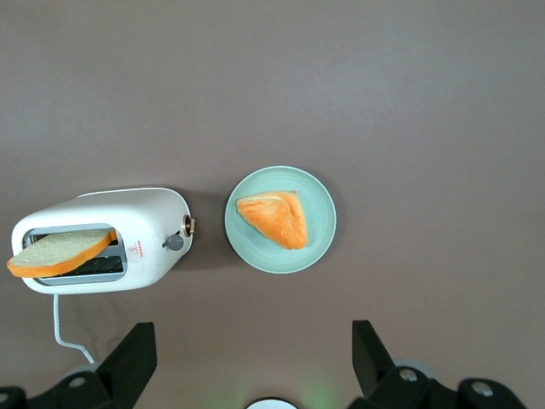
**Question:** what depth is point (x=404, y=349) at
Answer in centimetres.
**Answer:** 66.5

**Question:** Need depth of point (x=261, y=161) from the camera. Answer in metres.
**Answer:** 0.603

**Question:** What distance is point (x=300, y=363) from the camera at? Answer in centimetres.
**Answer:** 68.4

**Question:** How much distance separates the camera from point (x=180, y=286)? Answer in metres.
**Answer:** 0.663

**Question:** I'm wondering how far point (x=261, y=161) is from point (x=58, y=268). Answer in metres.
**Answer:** 0.347

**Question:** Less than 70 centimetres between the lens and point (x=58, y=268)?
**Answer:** yes

